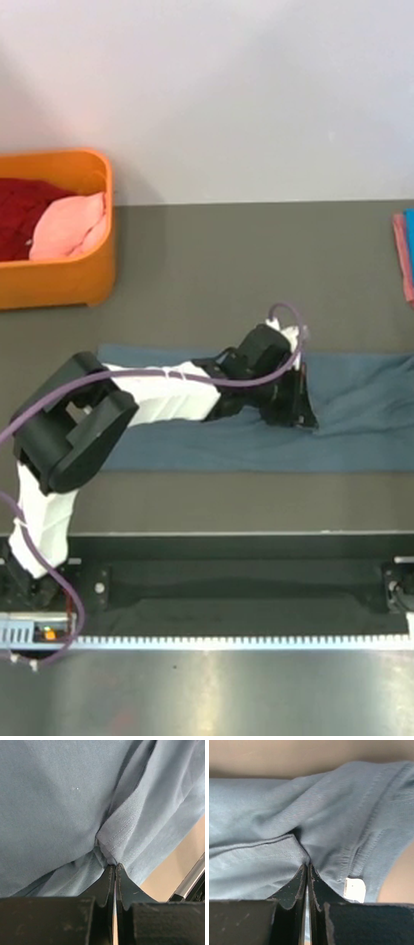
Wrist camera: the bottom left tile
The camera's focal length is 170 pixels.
**Question:** How much does the wrist need to advance for the fingertips to be even with the cloth seen at (121,834)?
(1) 1 cm (2) 2 cm
**Answer:** 2

